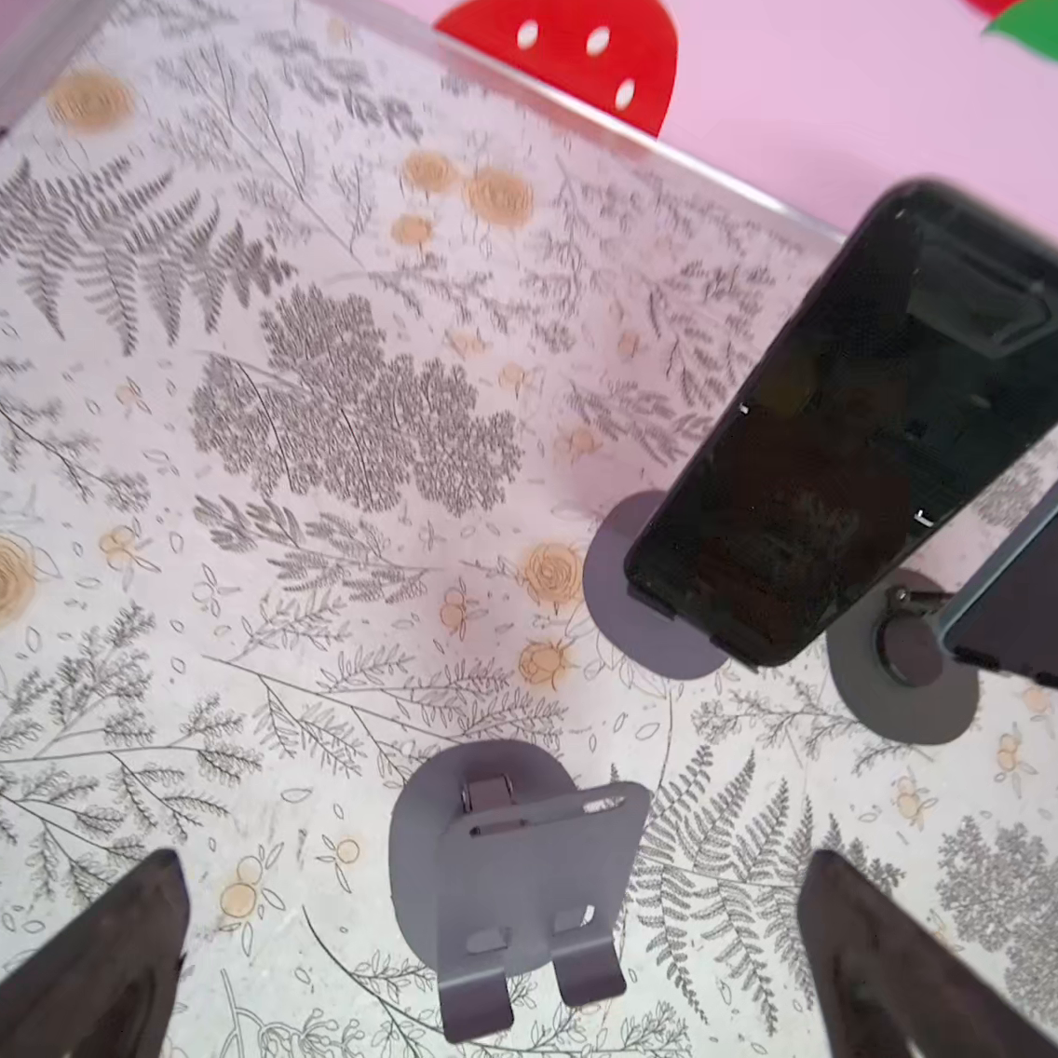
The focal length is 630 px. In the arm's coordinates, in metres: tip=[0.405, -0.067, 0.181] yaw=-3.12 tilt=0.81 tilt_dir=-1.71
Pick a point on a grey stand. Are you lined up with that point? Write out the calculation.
Grey stand: pixel (513, 850)
Going straight down, the gripper lands at: (445, 836)
Gap right in the image ≈ 0.019 m
Gap up in the image ≈ -0.004 m
Image right, in the arm's axes = (cos(yaw), sin(yaw)) = (cos(-3.12), sin(-3.12)) = (-1.000, -0.022)
Image up, in the arm's axes = (-sin(yaw), cos(yaw)) = (0.022, -1.000)
Move = gap right × image right + gap up × image up = 0.019 × (-1.000, -0.022) + (-0.004) × (0.022, -1.000) = (-0.019, 0.004) m
Target = tip + move = (0.405, -0.067) + (-0.019, 0.004) = (0.386, -0.063) m
Distance to move = √((-0.019)² + 0.004²) = 0.019 m
Lined up (within 0.02 m)? 0.019 < 0.02, so yes
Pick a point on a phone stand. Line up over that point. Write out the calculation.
Phone stand: pixel (910, 691)
Going straight down, the gripper lands at: (445, 836)
Gap right in the image ≈ 0.238 m
Gap up in the image ≈ 0.044 m
Image right, in the arm's axes = (cos(yaw), sin(yaw)) = (cos(-3.12), sin(-3.12)) = (-1.000, -0.022)
Image up, in the arm's axes = (-sin(yaw), cos(yaw)) = (0.022, -1.000)
Move = gap right × image right + gap up × image up = 0.238 × (-1.000, -0.022) + 0.044 × (0.022, -1.000) = (-0.237, -0.049) m
Target = tip + move = (0.405, -0.067) + (-0.237, -0.049) = (0.168, -0.116) m
Distance to move = √((-0.237)² + (-0.049)²) = 0.242 m
Lined up to begin with (within 0.02 m)? 0.242 ≥ 0.02, so no
